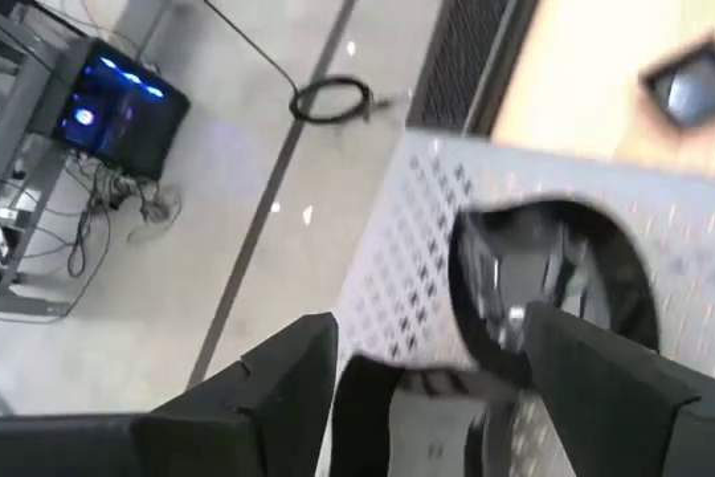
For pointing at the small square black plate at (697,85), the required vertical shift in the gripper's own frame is up.
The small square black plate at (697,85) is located 14.4 inches from the end effector's fingertips.
